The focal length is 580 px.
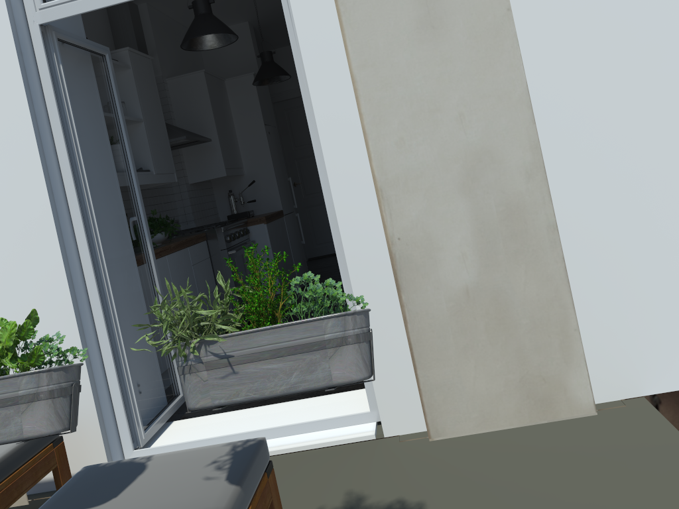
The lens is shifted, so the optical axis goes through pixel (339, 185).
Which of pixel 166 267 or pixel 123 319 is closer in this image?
pixel 166 267

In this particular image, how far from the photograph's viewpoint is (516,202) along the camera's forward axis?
2.21 meters

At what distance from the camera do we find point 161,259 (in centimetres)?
389

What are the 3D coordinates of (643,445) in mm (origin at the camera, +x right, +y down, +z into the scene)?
(1007, 864, 1934)

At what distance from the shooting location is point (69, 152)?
8.86 ft

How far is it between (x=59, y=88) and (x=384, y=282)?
1.73 m

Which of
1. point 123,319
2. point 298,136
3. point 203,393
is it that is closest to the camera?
point 203,393

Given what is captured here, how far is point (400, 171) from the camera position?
88.9 inches

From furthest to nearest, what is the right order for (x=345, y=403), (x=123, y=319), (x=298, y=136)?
1. (x=123, y=319)
2. (x=298, y=136)
3. (x=345, y=403)

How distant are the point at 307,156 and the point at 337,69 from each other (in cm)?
616

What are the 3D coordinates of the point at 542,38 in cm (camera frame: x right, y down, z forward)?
(79, -57, 227)

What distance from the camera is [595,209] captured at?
2.27 m

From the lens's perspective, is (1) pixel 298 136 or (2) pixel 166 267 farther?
(1) pixel 298 136

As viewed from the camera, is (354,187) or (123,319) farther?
(123,319)

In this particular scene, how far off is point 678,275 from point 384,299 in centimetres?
113

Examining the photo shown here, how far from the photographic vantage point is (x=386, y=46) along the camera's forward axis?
2.24m

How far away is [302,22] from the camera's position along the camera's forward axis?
93.3 inches

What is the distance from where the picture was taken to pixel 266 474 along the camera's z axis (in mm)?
1688

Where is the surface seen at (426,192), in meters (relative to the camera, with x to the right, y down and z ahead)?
(0.33, 0.03, 2.25)

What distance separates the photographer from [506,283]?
7.30 ft

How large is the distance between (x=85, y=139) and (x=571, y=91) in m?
9.80

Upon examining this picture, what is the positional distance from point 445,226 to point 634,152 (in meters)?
0.78

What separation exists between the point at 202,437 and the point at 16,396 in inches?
59.9
